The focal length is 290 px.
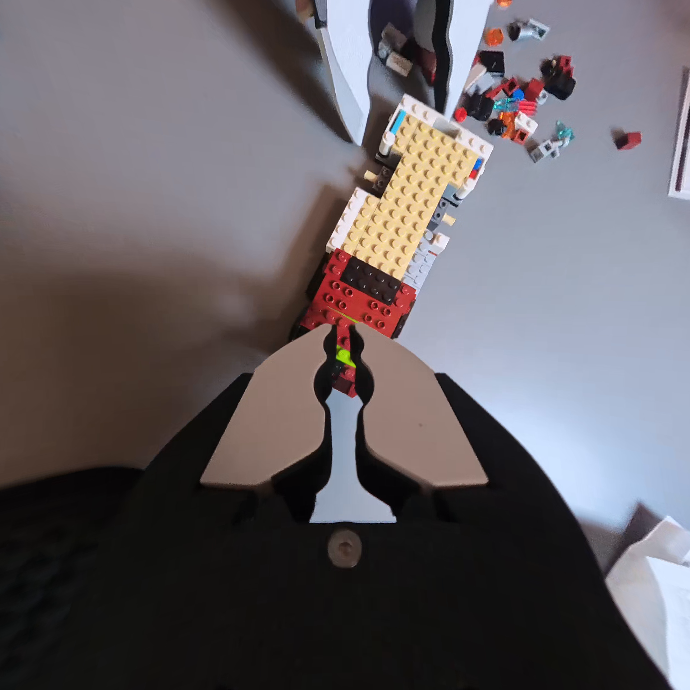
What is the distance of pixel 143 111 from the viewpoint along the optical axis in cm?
17.8

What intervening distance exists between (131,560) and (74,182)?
0.723ft

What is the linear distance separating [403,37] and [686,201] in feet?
0.779

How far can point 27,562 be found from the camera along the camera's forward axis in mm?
149

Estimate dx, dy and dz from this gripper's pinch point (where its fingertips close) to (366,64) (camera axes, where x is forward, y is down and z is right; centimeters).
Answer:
(0.8, -14.0, 1.2)

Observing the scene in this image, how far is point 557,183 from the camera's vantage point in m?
0.205

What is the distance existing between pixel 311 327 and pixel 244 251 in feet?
0.231

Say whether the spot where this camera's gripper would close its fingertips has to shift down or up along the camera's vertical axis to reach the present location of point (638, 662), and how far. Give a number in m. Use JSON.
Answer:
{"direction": "down", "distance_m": 0.053}

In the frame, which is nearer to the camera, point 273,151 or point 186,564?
point 186,564

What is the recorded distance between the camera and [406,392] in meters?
0.088

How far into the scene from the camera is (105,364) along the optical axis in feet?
0.566

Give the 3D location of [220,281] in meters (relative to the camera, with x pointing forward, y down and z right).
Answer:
(0.181, -0.040, -0.078)

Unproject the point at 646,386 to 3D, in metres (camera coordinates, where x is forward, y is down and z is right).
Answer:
(0.208, 0.030, 0.217)

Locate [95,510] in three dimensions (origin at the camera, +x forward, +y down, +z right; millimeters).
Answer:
(155, 89, -134)

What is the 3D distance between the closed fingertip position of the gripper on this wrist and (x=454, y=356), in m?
0.091

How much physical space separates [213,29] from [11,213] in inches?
6.57

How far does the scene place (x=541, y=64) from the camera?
0.206 meters

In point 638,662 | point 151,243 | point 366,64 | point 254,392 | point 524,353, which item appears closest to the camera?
point 638,662

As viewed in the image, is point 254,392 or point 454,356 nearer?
point 254,392

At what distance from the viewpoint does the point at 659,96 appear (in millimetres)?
215

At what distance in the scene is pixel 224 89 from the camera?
184 millimetres

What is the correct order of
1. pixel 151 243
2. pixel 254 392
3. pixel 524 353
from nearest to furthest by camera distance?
pixel 254 392, pixel 151 243, pixel 524 353

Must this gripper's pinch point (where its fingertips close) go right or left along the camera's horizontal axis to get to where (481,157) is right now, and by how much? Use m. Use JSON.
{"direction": "right", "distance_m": 0.085}

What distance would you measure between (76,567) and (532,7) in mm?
453

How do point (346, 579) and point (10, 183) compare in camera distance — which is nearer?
point (346, 579)

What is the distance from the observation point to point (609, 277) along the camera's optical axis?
207 millimetres

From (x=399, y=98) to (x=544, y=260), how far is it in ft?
0.489
